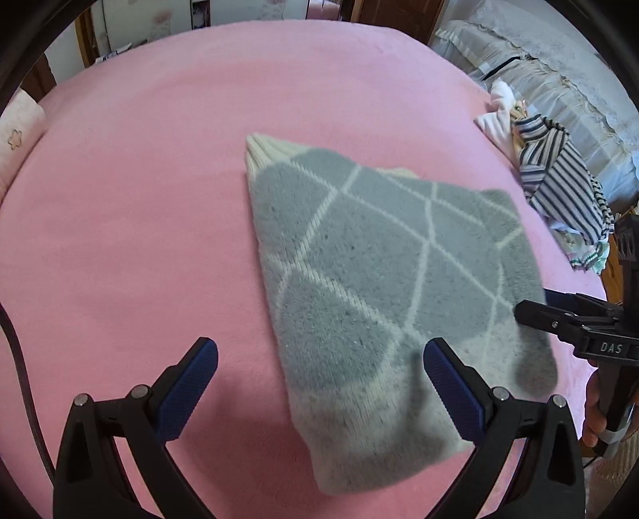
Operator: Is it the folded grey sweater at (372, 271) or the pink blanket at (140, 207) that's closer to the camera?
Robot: the folded grey sweater
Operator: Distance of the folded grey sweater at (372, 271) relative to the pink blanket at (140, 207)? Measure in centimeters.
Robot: 24.6 cm
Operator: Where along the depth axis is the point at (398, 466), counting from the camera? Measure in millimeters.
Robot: 99 mm
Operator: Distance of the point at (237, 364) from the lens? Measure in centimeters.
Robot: 16.9 cm
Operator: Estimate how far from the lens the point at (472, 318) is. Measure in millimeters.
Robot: 148 mm
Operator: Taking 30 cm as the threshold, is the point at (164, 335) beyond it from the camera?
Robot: no
